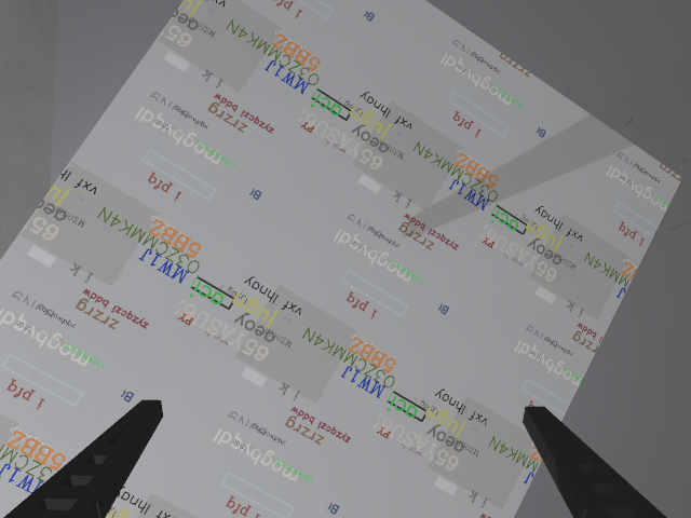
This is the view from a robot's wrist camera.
The scene depth at the surface at (233, 26) is 176 mm.
Of the surface at (564, 123) and the surface at (251, 505), the camera is farther from the surface at (564, 123).
The surface at (673, 396) is at a depth of 195 mm.
The camera is separated from the surface at (666, 117) by 203 mm.
The segment joining the surface at (666, 117) and the surface at (233, 26) has a length of 186 mm.
By my estimate, the surface at (166, 33) is 172 mm from the camera.
